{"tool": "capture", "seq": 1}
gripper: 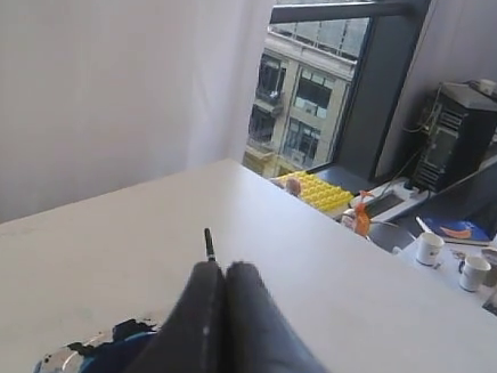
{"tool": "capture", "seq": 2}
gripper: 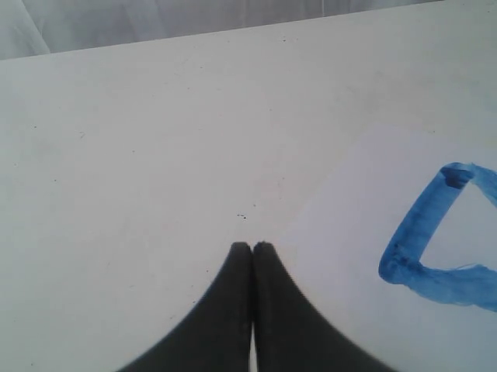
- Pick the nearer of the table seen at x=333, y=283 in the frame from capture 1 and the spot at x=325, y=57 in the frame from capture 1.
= table seen at x=333, y=283 in the frame from capture 1
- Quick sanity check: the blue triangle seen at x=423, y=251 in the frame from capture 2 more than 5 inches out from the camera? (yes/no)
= Yes
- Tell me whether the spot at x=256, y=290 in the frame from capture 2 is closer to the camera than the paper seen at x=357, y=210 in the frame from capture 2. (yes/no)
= Yes
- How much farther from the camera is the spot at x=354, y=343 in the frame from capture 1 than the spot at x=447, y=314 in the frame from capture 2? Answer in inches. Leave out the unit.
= 18.2
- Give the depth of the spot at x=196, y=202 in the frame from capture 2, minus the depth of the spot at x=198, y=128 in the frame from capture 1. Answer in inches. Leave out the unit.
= -27.6
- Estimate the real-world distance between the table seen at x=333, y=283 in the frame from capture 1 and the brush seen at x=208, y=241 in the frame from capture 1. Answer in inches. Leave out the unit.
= 7.3
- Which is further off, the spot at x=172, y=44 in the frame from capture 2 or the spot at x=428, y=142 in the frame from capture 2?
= spot at x=172, y=44 in the frame from capture 2
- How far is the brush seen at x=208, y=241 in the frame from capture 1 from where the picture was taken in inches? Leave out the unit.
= 32.7
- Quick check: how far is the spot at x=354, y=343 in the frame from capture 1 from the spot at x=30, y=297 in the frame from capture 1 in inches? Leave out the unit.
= 15.6
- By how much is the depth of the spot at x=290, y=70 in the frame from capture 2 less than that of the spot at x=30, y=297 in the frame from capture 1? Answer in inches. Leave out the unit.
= 5.3
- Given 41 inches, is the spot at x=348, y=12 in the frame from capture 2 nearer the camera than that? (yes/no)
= Yes
